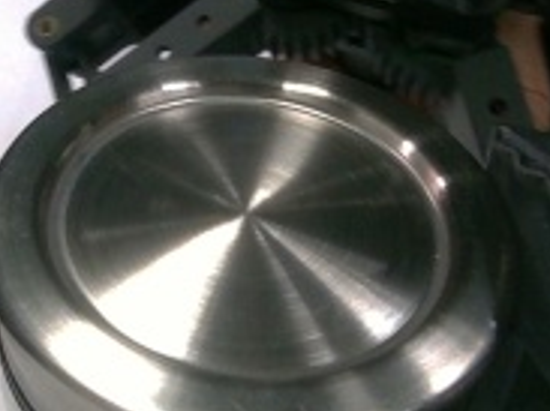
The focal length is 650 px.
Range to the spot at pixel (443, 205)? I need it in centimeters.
9.3
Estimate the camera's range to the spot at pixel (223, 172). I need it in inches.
3.7
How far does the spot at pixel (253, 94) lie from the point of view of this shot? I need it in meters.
0.103
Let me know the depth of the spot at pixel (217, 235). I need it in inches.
3.4
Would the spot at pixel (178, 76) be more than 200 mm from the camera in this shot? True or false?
False
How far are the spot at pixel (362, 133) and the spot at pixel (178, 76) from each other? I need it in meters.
0.030
